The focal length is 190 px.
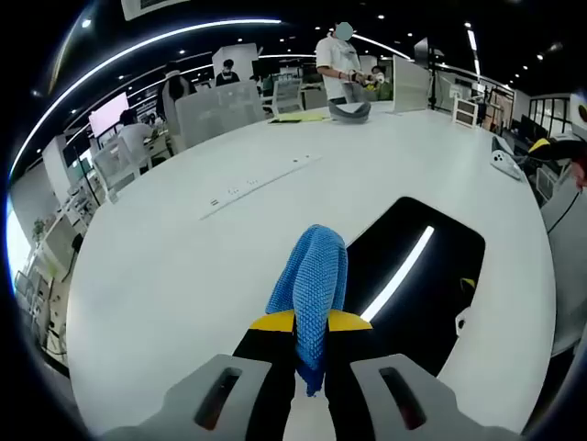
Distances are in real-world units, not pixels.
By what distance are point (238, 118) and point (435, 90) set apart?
6.346ft

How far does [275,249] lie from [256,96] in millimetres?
1020

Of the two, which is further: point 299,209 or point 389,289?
point 299,209

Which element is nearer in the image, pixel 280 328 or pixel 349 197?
pixel 280 328

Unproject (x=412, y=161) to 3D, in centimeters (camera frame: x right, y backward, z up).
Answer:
(25.3, -38.9, 14.9)

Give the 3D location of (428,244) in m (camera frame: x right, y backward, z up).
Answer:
(0.153, -0.203, -0.025)

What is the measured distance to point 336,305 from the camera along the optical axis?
4.58 inches

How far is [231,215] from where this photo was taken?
0.960 feet

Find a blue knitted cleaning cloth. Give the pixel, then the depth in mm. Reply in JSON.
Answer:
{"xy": [312, 285], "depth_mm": 106}

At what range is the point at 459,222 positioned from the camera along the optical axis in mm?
222

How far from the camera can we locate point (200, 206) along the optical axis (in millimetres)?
327

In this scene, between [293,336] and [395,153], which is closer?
[293,336]

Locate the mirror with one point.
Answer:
(413, 285)

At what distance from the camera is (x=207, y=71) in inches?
138.79

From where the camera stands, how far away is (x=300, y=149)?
0.478 metres

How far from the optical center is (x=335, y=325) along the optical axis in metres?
0.081

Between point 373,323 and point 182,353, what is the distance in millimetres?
190

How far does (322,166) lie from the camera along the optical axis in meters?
0.386

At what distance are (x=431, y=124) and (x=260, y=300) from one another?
41.30 inches
